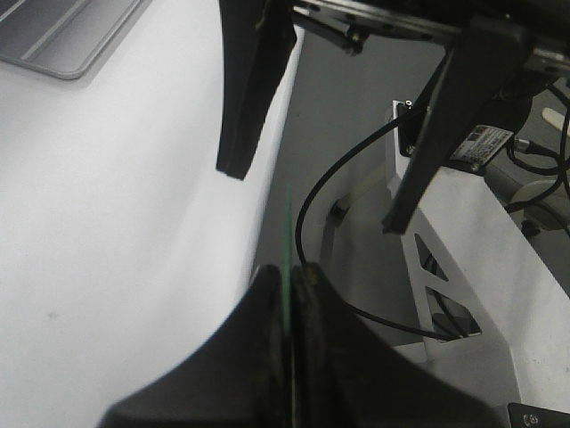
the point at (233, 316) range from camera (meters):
0.085
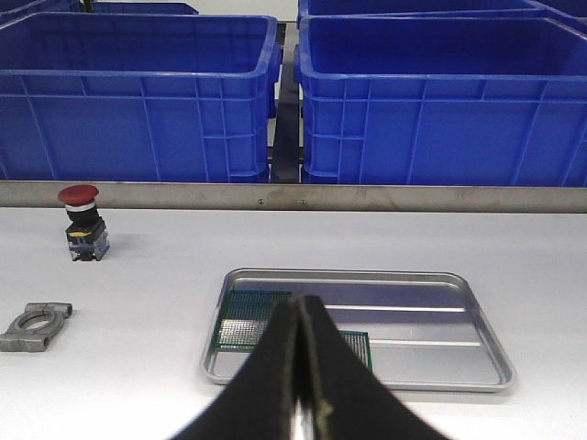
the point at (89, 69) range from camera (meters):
0.775
